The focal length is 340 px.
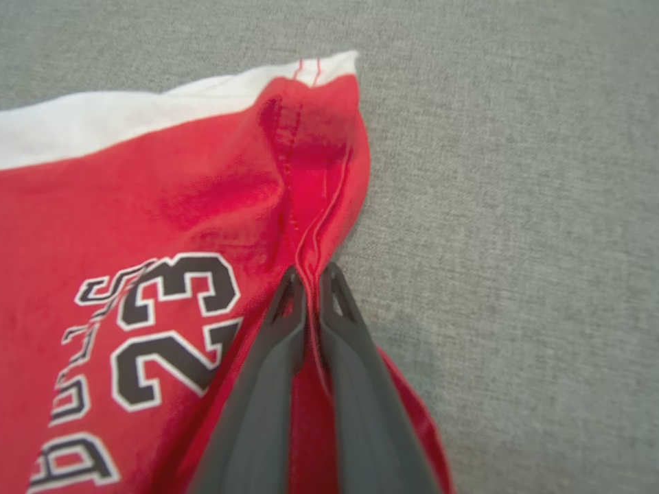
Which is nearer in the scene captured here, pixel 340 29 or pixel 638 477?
pixel 638 477

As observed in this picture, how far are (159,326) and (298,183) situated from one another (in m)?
0.055

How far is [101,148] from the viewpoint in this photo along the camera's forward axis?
0.110 meters

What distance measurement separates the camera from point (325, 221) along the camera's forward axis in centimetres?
10.0

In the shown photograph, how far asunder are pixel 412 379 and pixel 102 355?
7.9cm

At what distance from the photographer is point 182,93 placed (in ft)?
0.405

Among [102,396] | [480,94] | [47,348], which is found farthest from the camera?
[480,94]

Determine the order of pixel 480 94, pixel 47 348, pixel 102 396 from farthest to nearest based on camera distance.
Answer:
pixel 480 94 > pixel 47 348 > pixel 102 396

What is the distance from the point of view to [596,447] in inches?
3.66

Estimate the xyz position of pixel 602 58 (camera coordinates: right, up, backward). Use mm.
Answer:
(107, 74, -137)

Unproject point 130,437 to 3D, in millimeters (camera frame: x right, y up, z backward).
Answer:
(-41, -40, -66)

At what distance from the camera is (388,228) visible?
11.0cm

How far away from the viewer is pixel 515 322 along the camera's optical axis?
0.102 meters

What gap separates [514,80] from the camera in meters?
0.131

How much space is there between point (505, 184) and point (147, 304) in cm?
11.3

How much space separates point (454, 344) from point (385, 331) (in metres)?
0.019

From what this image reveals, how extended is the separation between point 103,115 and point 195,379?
4.01 inches

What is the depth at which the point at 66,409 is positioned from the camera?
0.067 meters

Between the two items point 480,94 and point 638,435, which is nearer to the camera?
point 638,435

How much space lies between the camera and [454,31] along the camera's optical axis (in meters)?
0.140

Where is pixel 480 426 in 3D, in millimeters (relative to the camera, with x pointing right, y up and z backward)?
(41, -48, -94)

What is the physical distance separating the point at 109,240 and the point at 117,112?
2.00 inches

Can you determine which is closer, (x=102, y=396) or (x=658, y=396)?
(x=102, y=396)
